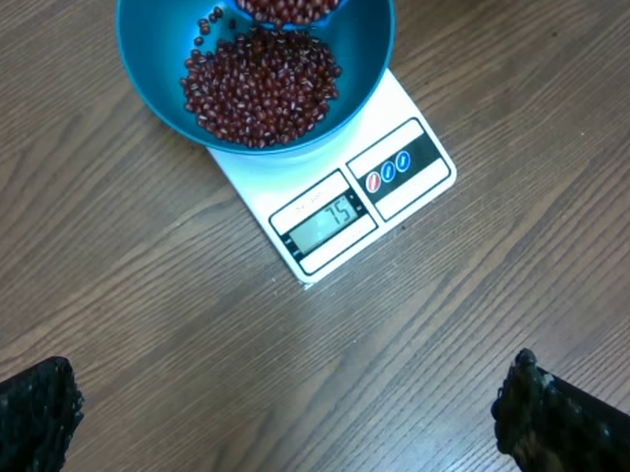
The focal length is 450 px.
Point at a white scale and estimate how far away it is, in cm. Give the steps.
Position in the image: (330, 194)
Opposite edges: (257, 221), (418, 110)
Apparent span = sqrt((418 - 257)^2 + (221 - 110)^2) = 196 px
True span ≈ 15.4 cm
Depth = focal length * true span / apparent span = 450 * 15.4 / 196 = 35.4 cm
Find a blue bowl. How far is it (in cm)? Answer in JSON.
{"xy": [163, 3], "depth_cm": 30.2}
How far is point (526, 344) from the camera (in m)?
0.361
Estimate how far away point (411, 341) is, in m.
0.357
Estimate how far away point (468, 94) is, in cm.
37.8
